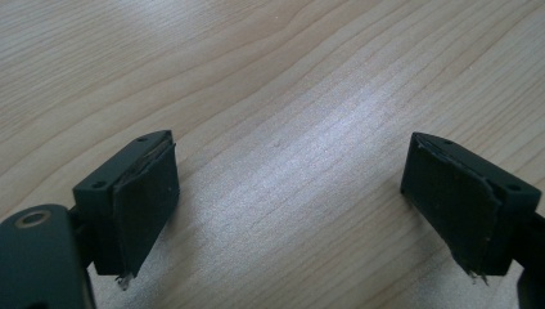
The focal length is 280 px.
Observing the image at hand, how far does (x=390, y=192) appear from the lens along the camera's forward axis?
4.12 inches

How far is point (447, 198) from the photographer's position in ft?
0.25

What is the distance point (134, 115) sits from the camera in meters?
0.12

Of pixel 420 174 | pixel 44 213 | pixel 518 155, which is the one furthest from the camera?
pixel 518 155

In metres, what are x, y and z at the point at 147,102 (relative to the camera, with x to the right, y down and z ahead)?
(-0.053, -0.022, 0.117)

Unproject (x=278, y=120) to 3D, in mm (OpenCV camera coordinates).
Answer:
(2, -14, 116)

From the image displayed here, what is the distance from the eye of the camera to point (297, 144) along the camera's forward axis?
0.11 m

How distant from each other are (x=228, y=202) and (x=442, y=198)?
68 mm

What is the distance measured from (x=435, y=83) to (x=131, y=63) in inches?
5.40

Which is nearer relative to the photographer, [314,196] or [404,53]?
[314,196]

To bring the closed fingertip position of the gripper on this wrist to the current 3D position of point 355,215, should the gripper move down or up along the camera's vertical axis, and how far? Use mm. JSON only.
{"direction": "down", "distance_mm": 20}

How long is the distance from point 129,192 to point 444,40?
152 millimetres

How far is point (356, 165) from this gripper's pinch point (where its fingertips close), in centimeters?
2.3

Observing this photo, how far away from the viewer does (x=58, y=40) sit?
0.425 feet

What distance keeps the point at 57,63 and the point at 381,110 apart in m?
0.14

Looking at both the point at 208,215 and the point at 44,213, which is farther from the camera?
the point at 208,215

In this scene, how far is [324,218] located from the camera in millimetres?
100

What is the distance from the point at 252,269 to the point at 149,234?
0.04 meters

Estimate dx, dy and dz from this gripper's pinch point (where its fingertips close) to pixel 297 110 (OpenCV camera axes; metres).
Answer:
(0.001, -0.021, 0.006)

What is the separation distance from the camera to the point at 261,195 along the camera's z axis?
0.10 meters

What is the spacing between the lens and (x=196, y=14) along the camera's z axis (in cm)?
13.8

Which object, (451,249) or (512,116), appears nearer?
(451,249)

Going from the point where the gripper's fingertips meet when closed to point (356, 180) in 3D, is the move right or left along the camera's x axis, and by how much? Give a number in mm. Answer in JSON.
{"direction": "right", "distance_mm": 22}

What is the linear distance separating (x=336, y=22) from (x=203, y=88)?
2.91 inches

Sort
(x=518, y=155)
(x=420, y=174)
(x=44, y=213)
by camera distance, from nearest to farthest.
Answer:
(x=44, y=213) → (x=420, y=174) → (x=518, y=155)

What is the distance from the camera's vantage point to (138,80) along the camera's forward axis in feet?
0.40

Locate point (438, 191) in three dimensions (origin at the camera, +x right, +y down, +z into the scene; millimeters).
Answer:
(47, 10, 78)
